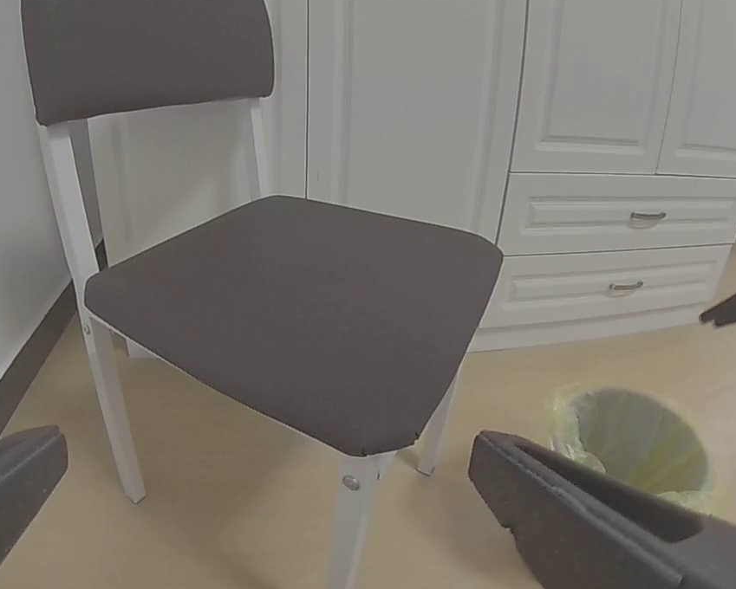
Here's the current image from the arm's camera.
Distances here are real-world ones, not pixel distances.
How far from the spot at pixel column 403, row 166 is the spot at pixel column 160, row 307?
55.8 centimetres
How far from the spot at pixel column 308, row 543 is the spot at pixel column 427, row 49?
82.5 centimetres
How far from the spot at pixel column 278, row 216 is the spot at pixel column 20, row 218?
61.5 centimetres
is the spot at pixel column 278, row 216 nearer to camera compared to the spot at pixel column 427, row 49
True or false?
true
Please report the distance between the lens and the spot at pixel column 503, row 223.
92.8 centimetres
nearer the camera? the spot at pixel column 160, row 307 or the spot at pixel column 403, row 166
the spot at pixel column 160, row 307
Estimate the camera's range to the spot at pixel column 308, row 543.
65.3 centimetres
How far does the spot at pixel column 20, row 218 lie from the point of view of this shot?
74.9 centimetres
